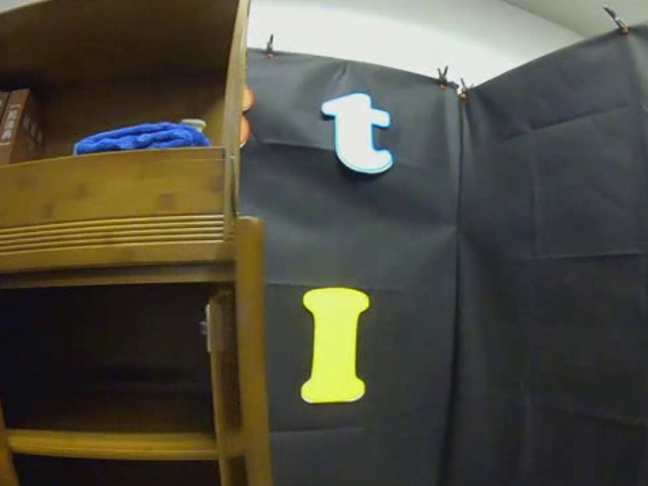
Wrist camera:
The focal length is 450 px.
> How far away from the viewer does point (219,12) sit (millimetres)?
665mm
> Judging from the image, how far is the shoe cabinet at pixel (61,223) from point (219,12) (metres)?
0.516m
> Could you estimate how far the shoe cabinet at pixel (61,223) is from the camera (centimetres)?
41.4cm
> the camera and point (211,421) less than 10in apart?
no
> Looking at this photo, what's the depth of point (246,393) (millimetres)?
169mm
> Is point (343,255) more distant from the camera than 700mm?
yes
